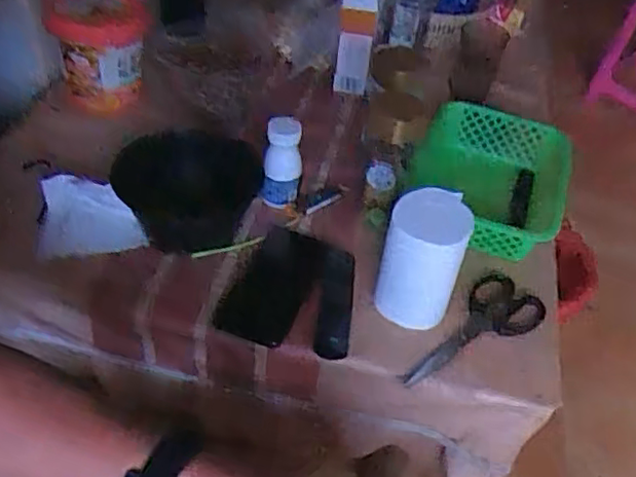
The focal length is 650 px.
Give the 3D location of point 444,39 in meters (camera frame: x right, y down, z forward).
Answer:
(0.224, -0.353, 1.153)

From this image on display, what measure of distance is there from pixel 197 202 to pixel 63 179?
0.156 m

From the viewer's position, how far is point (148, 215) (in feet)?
2.441

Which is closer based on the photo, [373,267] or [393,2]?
[373,267]

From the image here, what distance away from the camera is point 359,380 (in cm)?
67.3

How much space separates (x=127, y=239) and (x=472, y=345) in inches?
15.83

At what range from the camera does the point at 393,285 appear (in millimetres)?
675

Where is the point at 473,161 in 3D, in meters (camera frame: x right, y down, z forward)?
(0.223, -0.110, 0.935)

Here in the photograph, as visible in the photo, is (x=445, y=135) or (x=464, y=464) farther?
(x=445, y=135)

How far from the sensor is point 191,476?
38.2 cm

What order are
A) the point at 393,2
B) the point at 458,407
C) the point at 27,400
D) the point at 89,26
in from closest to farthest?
1. the point at 27,400
2. the point at 458,407
3. the point at 89,26
4. the point at 393,2

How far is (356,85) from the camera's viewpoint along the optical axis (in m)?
1.022

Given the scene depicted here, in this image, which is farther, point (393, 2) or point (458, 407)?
point (393, 2)

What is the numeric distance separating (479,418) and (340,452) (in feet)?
0.593

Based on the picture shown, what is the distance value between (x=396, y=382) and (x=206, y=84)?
51.9 cm

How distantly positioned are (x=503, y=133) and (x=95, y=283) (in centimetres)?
57.4

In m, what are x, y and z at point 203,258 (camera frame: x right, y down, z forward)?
(-0.129, 0.023, 0.737)

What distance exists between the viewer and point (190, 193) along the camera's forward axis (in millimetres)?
753

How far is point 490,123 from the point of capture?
0.902 metres

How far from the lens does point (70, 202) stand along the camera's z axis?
0.752 m

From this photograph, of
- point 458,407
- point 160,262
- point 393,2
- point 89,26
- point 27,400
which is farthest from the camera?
point 393,2

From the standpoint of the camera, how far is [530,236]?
0.731 metres

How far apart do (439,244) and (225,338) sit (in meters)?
0.241
